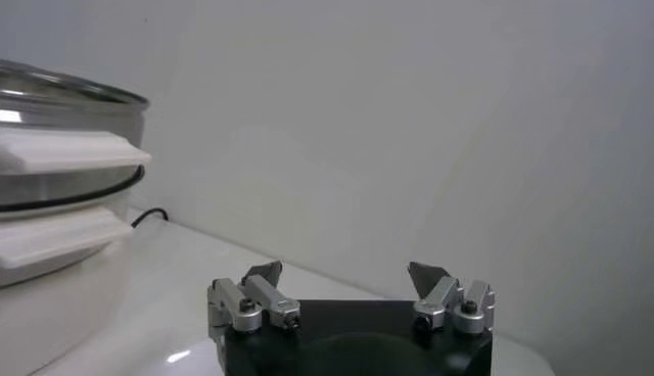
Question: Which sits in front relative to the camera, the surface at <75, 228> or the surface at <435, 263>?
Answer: the surface at <75, 228>

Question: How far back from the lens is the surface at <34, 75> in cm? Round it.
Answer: 38 cm

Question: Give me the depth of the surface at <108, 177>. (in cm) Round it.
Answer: 27 cm

